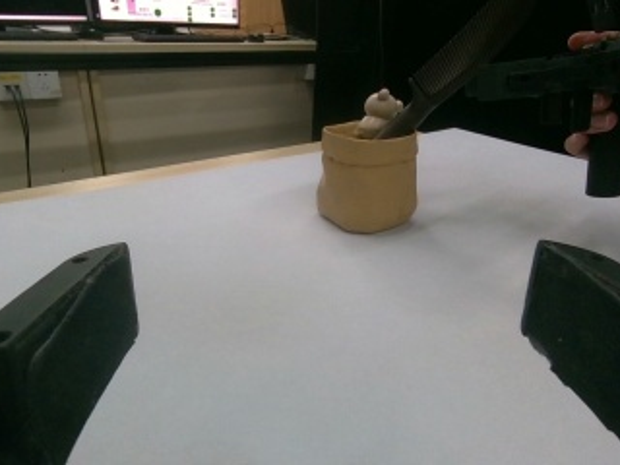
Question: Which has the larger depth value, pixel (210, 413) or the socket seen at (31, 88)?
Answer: The socket seen at (31, 88)

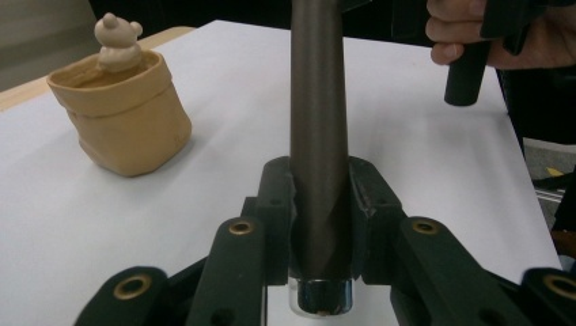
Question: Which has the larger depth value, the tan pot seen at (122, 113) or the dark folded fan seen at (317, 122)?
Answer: The tan pot

